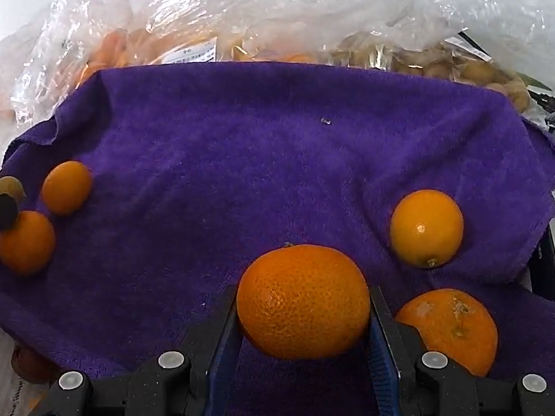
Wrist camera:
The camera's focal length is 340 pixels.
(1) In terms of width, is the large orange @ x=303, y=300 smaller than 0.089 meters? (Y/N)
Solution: Y
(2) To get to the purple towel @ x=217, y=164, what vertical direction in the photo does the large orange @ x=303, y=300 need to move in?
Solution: Up
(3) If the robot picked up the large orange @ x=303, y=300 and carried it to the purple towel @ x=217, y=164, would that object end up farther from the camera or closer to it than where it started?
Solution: Farther
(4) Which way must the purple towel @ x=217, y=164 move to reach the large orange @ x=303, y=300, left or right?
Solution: Right
